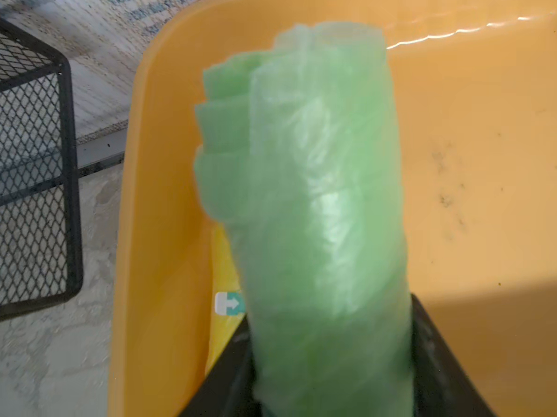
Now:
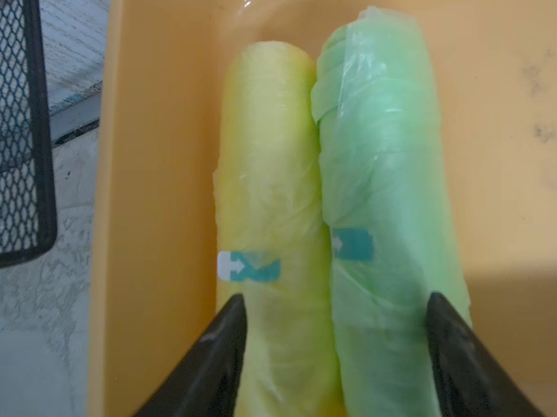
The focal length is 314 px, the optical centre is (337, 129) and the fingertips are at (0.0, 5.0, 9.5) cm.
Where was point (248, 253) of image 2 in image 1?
[240, 293]
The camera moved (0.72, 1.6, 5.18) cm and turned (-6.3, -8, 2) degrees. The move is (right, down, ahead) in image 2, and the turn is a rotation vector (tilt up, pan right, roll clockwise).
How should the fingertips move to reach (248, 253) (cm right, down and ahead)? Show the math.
In image 1: (240, 293)
Lens distortion: small
Corrected for the turn = (240, 293) rotated by (6.3, 8, -2) degrees = (295, 249)
Parallax in x = 295 - 248 = 47 px
Pixels from centre = 295 - 337 = -42 px
Depth = (focal length · move right - pixels from centre · move ahead) / parallax = (314 · 0.72 - (-42) · 5.18) / 47 = (226.08 - (-217.56)) / 47 = 443.64 / 47 = 9.4 cm
Right of the camera ≈ -2.7 cm
Down from the camera ≈ 3.5 cm
From the fingertips = (right, down, depth) - fingertips = (-2.7, 3.5, 9.4) - (0.0, 5.0, 9.5) = (-2.7, -1.5, -0.1) cm
Would closing now pinch that exact spot? maybe
